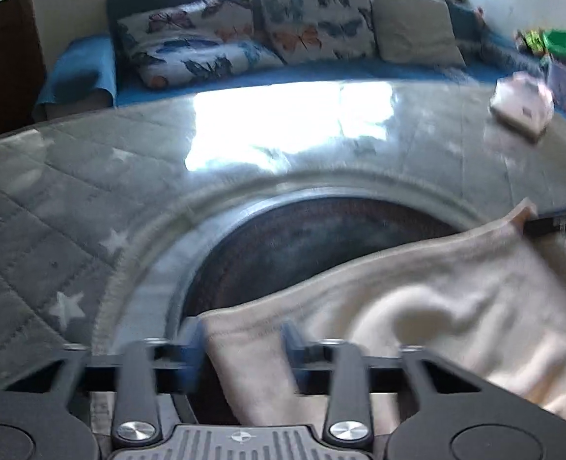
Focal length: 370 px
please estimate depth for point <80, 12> Somewhere near 1.304 m.
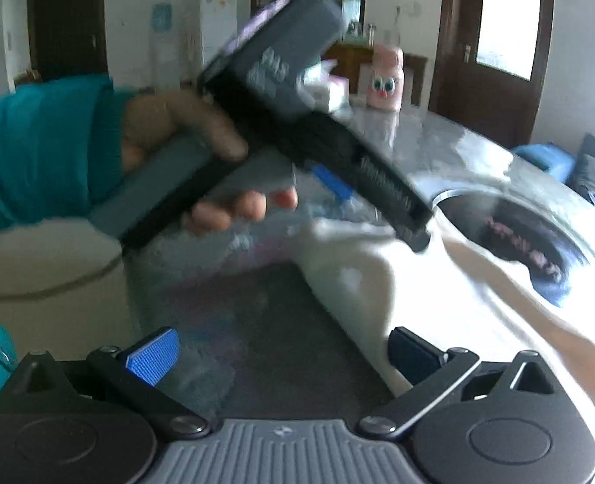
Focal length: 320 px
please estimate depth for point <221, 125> Somewhere near 0.165 m.
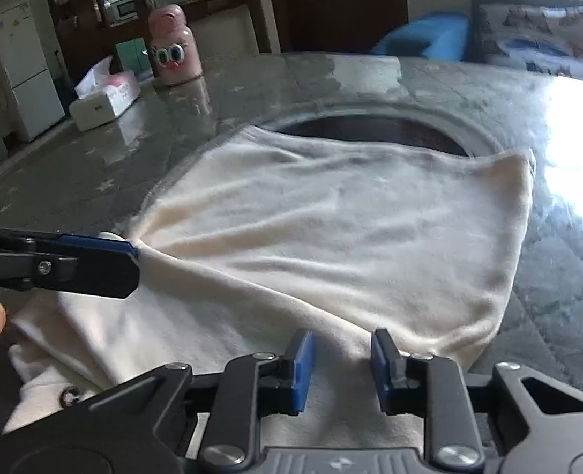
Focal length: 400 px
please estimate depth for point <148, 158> Somewhere near 0.438 m.
